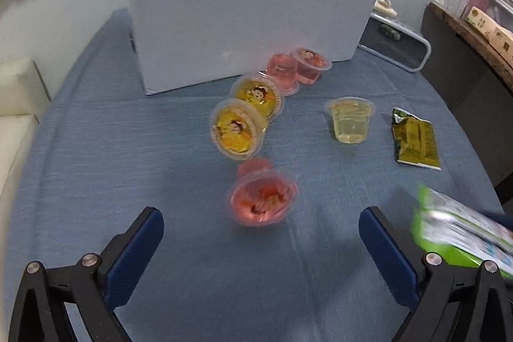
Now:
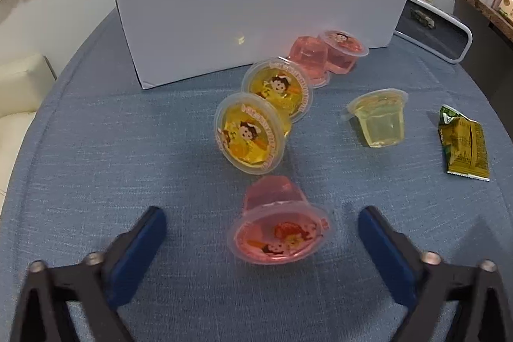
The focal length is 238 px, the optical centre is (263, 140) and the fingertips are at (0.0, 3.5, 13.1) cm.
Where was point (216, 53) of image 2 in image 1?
[208, 66]
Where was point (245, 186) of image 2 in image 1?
[233, 169]
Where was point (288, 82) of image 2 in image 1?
[265, 91]
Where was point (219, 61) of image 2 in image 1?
[211, 73]
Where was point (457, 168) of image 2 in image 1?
[407, 158]
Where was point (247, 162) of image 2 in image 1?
[235, 151]
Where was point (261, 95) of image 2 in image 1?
[246, 101]
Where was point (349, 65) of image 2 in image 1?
[315, 77]
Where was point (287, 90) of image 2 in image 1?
[264, 97]
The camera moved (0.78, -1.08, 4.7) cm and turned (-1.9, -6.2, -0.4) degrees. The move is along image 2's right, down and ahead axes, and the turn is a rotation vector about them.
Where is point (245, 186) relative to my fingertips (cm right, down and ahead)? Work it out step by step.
Same point in image 1: (233, 169)
Lens distortion: small
With the camera's turn undone = (233, 169) rotated by (1.9, 6.2, 0.4) degrees = (259, 161)
Disparity in y = 161 - 186 = -25 px
Pixels from centre = 161 - 140 = 21 px
Depth = (focal length * move down - pixels from centre * move ahead) / disparity = (238 * (-1.08) - 21 * 4.7) / (-25) = (-257.04 - 98.7) / (-25) = -355.74 / (-25) = 14.2 cm
Right of the camera = (x - centre x) * depth / focal length = (245 - 263) * 14.2 / 238 = -1.1 cm
Down from the camera = (y - centre y) * depth / focal length = (186 - 140) * 14.2 / 238 = 2.7 cm
Offset = (right, down, depth) - fingertips = (-1.1, 2.7, 14.2) - (0.0, 3.5, 13.1) = (-1.1, -0.8, 1.1) cm
Between the fingers? maybe
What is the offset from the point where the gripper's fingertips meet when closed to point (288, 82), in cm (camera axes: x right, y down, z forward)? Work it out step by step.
Same point in image 1: (265, 91)
Lens distortion: small
With the camera's turn undone = (265, 91) rotated by (1.9, 6.2, 0.4) degrees = (291, 82)
Disparity in x = 291 - 288 = 3 px, too small to triangulate
Depth ~ 14.8 cm
Right of the camera = (x - centre x) * depth / focal length = (288 - 263) * 14.8 / 238 = 1.6 cm
Down from the camera = (y - centre y) * depth / focal length = (82 - 140) * 14.8 / 238 = -3.6 cm
Offset = (right, down, depth) - fingertips = (1.6, -3.6, 14.8) - (0.0, 3.5, 13.1) = (1.6, -7.1, 1.7) cm
Between the fingers? no
